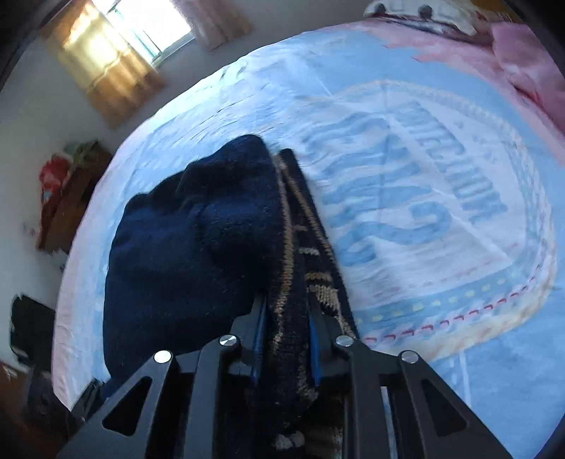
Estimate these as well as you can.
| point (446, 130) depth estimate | 15.4 centimetres |
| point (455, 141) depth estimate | 14.6 centimetres |
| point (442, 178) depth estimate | 13.9 centimetres |
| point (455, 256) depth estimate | 11.3 centimetres |
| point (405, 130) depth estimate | 17.4 centimetres |
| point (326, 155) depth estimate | 19.8 centimetres |
